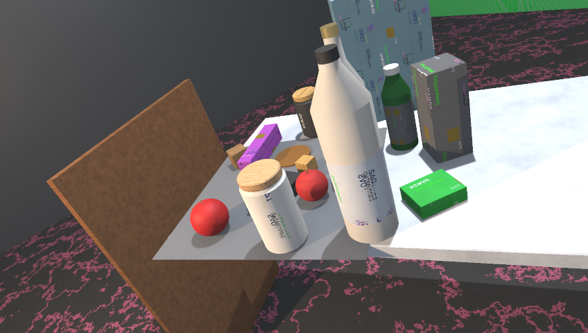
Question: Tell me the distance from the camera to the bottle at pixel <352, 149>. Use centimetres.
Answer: Somewhere near 51.1 centimetres.

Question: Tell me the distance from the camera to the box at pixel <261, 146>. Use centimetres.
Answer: Somewhere near 92.1 centimetres.

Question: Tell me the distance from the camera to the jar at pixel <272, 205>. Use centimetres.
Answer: Somewhere near 58.5 centimetres.

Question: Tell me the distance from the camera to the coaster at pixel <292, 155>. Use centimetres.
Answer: Somewhere near 92.3 centimetres.

